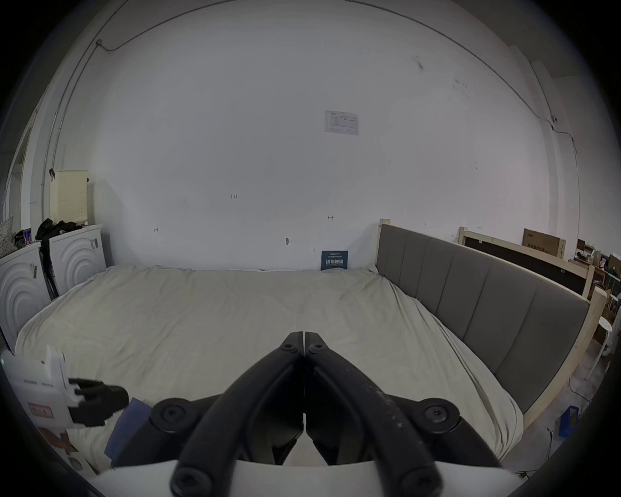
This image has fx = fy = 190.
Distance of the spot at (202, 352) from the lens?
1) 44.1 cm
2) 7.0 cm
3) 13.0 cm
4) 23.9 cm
1
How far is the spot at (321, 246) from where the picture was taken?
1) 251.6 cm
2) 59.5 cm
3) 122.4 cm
3
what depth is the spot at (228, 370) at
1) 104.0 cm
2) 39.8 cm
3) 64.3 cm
2
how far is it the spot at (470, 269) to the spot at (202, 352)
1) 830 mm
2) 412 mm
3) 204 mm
1
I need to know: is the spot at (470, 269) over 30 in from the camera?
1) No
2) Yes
1
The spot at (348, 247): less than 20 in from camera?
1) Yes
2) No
2
